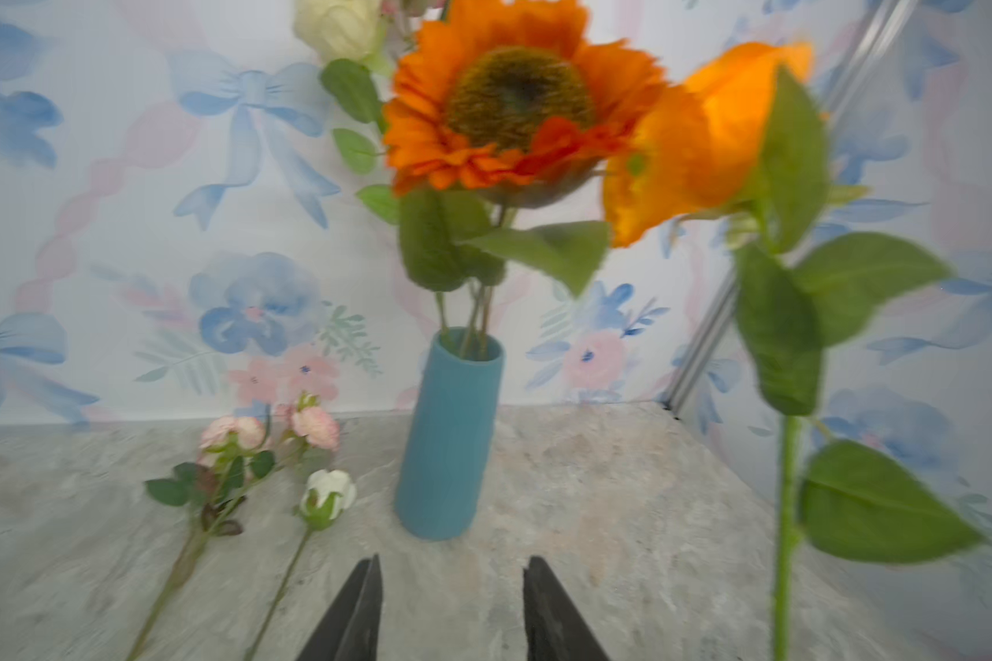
How far to go forward till I'm level with the green stem at 249,653?
1: 124 millimeters
2: 222 millimeters
=> 1
How far does the blue vase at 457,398 lie from the point of view of this shot?
1: 359 millimeters
2: 684 millimeters
=> 1
Which way should the end effector shift to line up with the pink peony at 311,422, left or right?
1: left
2: right
=> 1
Current distance from fingertips to the white-budded rose at 334,25?
1: 1247 millimeters
2: 2338 millimeters
3: 355 millimeters
4: 665 millimeters
=> 3
Left of the end effector or right of it, where's the blue vase?
1: right
2: left
=> 1
